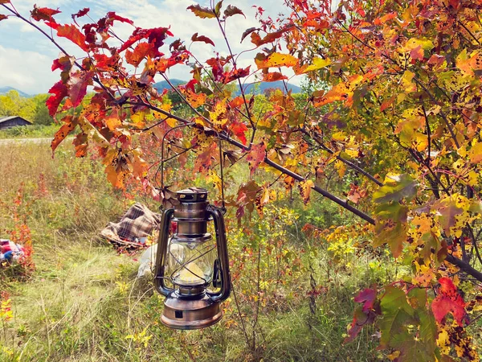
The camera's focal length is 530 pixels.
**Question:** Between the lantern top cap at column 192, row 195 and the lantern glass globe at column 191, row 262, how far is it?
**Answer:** The distance is about 7.1 inches.

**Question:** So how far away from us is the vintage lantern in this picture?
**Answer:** 40.1 inches or so.

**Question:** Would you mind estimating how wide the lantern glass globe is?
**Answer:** Approximately 3.4 inches.

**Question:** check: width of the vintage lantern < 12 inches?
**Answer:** Yep.

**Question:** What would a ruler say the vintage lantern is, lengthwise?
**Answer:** 9.8 inches, roughly.

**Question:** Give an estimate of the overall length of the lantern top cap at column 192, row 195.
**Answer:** 1.9 inches end to end.

